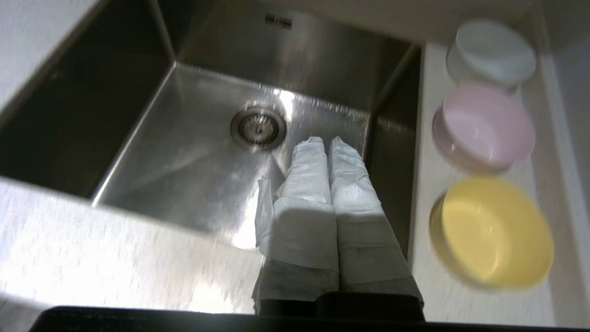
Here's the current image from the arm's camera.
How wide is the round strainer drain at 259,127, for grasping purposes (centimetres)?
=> 11.3 cm
